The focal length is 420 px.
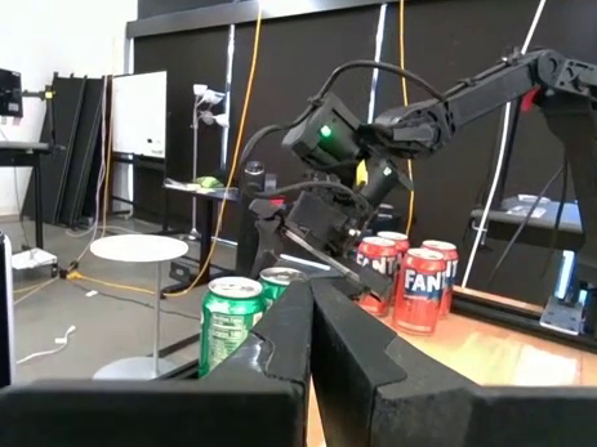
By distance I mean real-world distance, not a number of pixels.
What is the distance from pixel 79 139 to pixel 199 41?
1625 millimetres

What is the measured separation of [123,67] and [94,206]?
1550 millimetres

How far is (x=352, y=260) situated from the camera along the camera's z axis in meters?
0.457

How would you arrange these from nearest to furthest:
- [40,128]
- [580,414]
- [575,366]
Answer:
1. [580,414]
2. [575,366]
3. [40,128]

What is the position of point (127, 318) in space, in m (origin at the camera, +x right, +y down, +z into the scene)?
(-1.053, 0.585, 2.461)

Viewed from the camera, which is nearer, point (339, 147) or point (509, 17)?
point (339, 147)

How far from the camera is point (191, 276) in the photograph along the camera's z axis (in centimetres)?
315.3

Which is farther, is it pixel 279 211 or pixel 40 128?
pixel 40 128

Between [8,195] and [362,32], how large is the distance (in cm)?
366.7

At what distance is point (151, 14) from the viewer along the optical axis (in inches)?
167.49

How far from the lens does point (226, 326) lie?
386mm

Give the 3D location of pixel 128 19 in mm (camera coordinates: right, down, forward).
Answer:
(-1834, -2192, 4345)

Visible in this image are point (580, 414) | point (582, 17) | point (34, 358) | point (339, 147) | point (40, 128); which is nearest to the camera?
point (580, 414)

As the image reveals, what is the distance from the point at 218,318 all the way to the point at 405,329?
1.237 ft

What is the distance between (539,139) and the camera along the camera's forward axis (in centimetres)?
247.5

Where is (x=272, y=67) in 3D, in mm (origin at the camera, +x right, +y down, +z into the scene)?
(-223, -1299, 3483)

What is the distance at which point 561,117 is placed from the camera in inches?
22.39

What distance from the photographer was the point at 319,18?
3.216m

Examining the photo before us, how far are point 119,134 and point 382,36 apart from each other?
2.768 m

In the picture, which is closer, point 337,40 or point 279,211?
point 279,211

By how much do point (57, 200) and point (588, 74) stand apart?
4761 millimetres

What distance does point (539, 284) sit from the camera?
256.9 cm

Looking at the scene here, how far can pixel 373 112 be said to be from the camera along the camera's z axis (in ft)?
10.210
